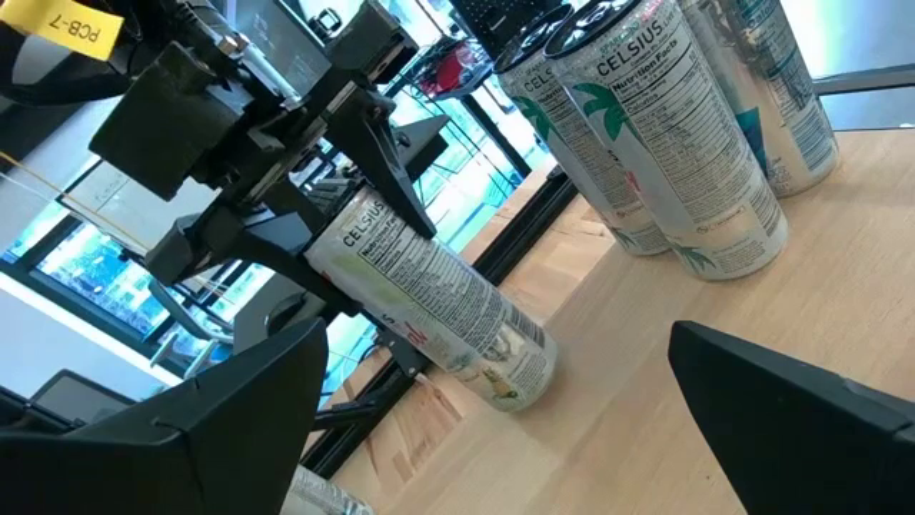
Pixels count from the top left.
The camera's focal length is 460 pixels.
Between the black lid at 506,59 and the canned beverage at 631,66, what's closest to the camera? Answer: The canned beverage.
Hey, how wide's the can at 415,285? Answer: 5.3 centimetres.
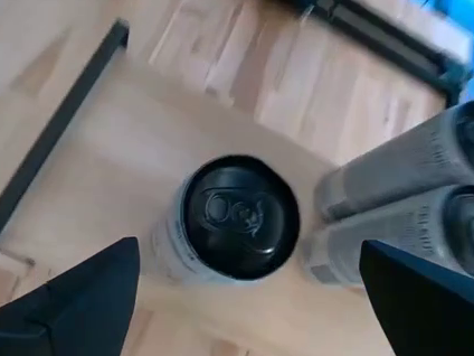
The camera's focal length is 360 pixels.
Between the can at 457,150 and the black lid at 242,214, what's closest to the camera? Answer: The black lid.
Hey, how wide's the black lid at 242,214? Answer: 5.2 centimetres.
